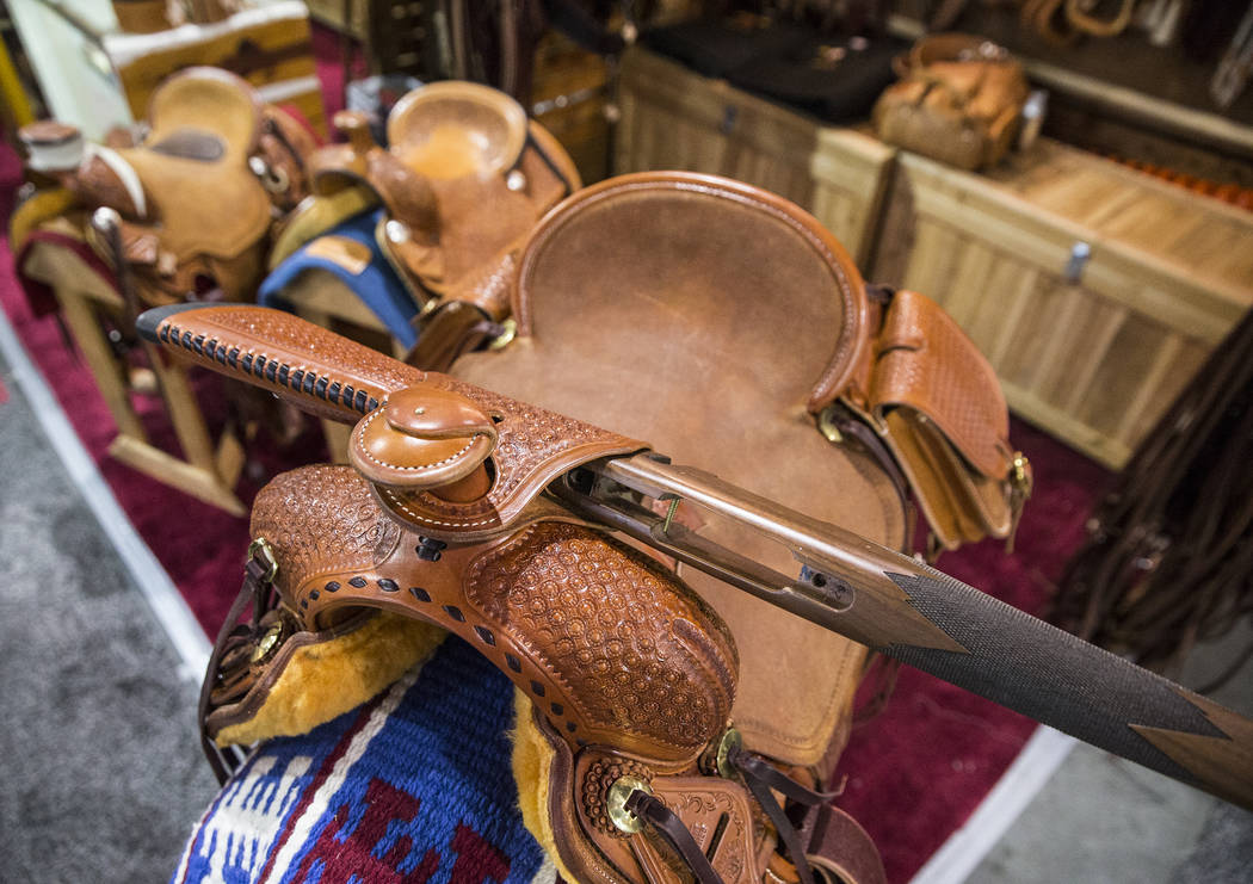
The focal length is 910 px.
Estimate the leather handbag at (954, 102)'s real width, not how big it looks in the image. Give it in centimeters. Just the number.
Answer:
35.3
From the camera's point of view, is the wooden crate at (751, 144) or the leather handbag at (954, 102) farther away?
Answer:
wooden crate
